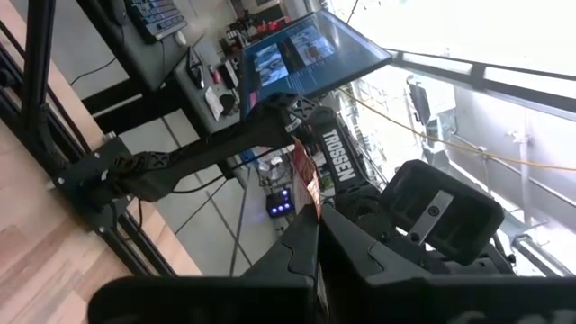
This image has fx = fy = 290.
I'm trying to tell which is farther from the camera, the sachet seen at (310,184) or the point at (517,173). the point at (517,173)
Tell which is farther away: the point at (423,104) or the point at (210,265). the point at (423,104)
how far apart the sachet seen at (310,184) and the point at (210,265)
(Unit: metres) approximately 2.83 m
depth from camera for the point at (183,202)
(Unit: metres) approximately 2.61 m
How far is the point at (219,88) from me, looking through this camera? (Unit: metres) approximately 1.12 m
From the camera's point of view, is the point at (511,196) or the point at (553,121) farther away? the point at (511,196)
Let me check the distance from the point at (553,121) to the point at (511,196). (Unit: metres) approximately 1.15 m
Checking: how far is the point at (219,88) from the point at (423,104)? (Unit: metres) approximately 3.51 m
